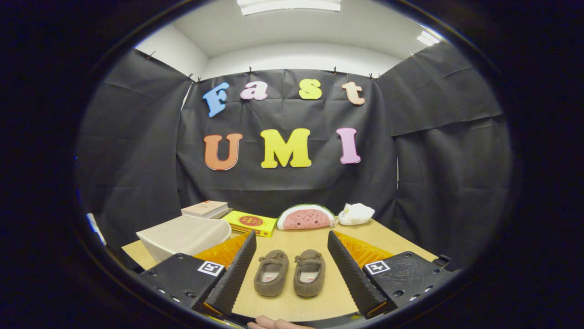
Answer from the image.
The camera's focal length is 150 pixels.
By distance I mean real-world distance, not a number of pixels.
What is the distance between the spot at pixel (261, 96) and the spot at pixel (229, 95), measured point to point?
0.314 meters
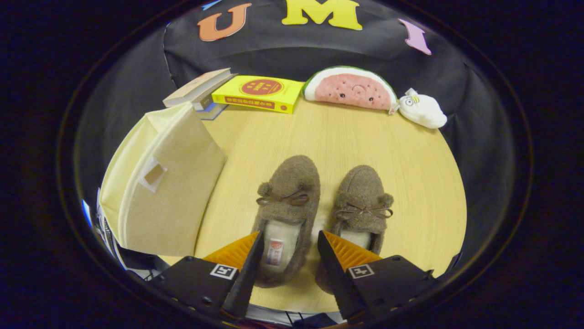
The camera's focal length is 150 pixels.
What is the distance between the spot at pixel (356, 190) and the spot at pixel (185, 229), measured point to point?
0.255 meters
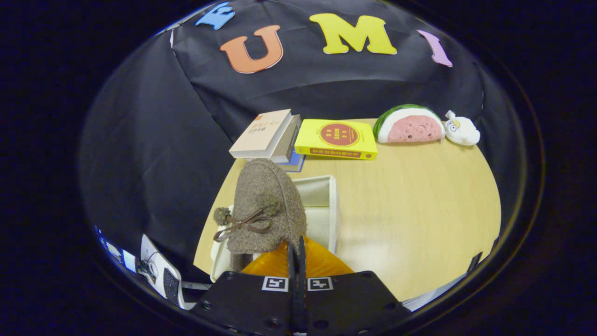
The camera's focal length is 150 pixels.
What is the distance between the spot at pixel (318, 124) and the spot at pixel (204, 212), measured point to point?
0.911 meters
